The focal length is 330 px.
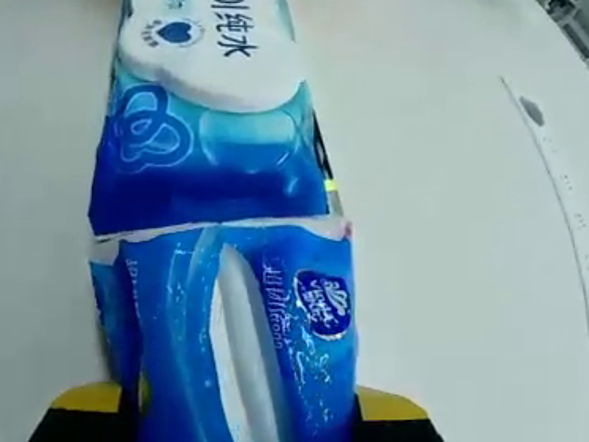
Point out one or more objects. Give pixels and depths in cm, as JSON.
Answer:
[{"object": "wipes pack", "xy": [206, 94], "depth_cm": 10.4}, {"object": "tissue pack", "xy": [246, 363], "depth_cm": 8.0}]

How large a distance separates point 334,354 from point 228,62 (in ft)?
0.331

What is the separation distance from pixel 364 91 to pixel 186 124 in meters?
0.153

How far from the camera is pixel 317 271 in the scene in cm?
9.5

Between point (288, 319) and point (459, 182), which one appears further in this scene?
point (459, 182)

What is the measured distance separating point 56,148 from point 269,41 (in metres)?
0.129

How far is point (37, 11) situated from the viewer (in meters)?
0.183

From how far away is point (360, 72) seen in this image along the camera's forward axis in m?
0.225

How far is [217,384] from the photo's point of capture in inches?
2.97

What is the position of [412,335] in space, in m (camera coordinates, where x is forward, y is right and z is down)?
(0.163, 0.064, 0.059)

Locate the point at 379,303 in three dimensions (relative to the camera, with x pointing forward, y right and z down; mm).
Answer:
(164, 44, 41)

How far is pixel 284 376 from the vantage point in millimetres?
80

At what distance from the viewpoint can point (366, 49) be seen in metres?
0.239

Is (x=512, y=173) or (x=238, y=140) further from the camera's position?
(x=512, y=173)

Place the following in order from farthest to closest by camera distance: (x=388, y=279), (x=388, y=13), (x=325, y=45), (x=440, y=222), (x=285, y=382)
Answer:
(x=388, y=13), (x=325, y=45), (x=440, y=222), (x=388, y=279), (x=285, y=382)

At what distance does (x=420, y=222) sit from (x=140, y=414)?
17.2 centimetres

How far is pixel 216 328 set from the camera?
0.268ft

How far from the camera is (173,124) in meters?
0.104
